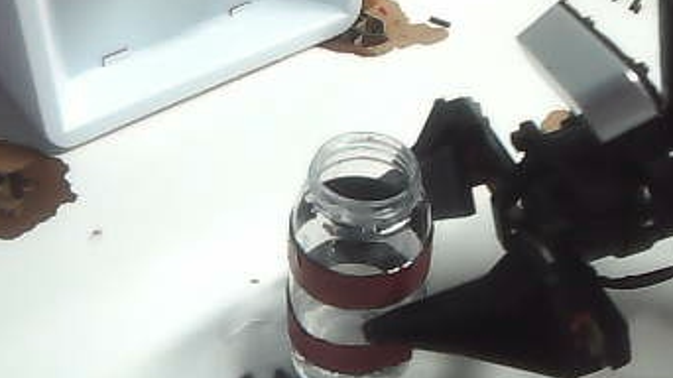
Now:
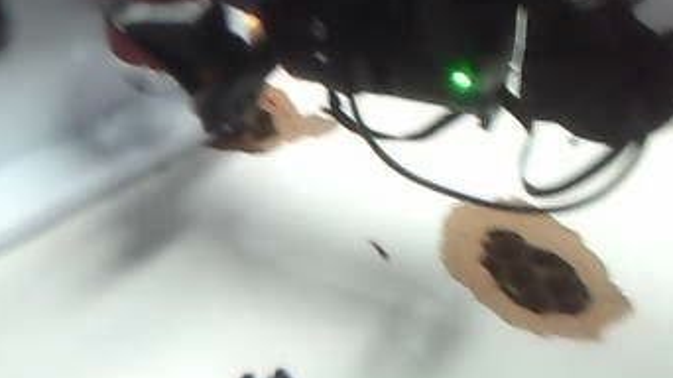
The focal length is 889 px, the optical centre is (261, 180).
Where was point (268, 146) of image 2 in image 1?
[379, 50]
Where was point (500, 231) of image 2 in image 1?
hidden
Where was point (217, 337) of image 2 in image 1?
hidden
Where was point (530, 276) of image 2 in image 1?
hidden
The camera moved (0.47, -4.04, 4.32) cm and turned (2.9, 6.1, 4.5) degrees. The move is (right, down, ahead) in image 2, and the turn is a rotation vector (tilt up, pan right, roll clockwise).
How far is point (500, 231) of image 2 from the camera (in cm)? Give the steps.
Same point in image 1: hidden, so can't triangulate
Depth by eye: about 54.4 cm
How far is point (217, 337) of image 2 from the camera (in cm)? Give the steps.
Same point in image 1: hidden, so can't triangulate
Depth by eye: about 48.5 cm
